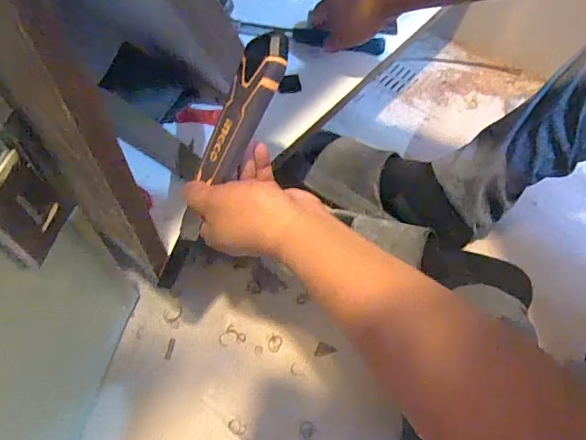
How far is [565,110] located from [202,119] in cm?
42.4

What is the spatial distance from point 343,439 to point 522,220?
44.2 centimetres

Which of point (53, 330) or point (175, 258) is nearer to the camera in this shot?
point (175, 258)

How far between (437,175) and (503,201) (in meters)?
0.10

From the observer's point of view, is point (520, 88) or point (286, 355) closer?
point (286, 355)

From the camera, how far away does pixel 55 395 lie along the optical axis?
0.48 meters

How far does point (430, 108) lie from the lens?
2.603ft

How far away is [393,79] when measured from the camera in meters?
0.83

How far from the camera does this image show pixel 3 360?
471 mm

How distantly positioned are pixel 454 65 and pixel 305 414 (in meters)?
0.73

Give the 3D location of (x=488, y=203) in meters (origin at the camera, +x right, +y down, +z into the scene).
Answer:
(0.253, -0.021, 0.548)

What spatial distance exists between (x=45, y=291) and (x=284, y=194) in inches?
14.22

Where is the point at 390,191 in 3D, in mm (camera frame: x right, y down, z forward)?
(136, -39, 592)

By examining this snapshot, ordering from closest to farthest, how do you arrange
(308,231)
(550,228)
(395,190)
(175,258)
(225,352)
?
1. (308,231)
2. (175,258)
3. (225,352)
4. (395,190)
5. (550,228)

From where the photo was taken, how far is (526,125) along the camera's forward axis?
0.50 metres

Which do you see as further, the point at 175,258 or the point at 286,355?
the point at 286,355

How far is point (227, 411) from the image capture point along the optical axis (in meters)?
0.49

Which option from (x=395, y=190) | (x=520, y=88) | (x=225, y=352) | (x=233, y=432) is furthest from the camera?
(x=520, y=88)

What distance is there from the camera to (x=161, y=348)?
528 mm

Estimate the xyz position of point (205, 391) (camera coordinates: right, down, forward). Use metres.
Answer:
(-0.104, 0.204, 0.505)

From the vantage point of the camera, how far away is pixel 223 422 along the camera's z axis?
0.49 meters

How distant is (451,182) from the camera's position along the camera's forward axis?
538 millimetres

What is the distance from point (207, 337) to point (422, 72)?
0.66m
